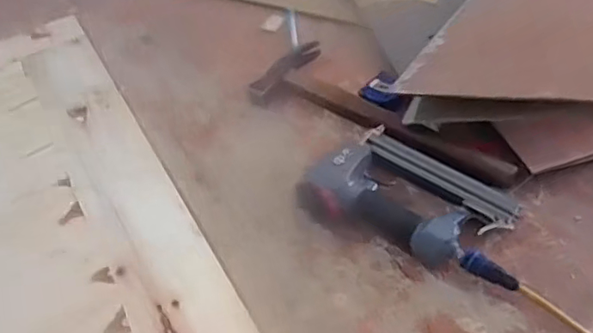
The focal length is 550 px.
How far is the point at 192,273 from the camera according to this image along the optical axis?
642 millimetres

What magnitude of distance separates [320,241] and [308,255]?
0.077 ft

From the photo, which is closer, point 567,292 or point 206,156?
point 567,292

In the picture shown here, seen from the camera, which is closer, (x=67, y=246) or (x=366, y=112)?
(x=67, y=246)

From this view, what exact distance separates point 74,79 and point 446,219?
0.62 m

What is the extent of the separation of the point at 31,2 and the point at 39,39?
0.17 meters

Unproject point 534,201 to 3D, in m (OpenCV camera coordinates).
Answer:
(0.297, 0.044, 0.687)

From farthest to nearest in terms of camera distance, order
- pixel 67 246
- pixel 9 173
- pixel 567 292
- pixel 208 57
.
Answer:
1. pixel 208 57
2. pixel 9 173
3. pixel 67 246
4. pixel 567 292

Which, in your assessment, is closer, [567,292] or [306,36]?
[567,292]

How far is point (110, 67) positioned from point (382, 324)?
61.4 cm

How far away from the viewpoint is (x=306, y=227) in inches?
26.89

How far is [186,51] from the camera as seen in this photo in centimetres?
93.2

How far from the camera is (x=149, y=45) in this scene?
0.95 m

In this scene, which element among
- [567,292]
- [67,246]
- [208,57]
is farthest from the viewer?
[208,57]

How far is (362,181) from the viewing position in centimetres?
69.6

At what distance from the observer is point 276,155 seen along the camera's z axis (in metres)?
0.77

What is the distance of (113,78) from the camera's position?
2.924 ft

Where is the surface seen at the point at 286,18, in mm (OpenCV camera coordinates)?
(-17, -260, 962)

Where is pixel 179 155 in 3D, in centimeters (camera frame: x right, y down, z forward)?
(-16.8, -1.5, 78.5)

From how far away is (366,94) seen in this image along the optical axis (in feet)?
2.63

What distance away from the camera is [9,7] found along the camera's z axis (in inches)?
42.58

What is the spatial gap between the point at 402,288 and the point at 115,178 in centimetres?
41.1

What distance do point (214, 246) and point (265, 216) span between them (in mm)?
76
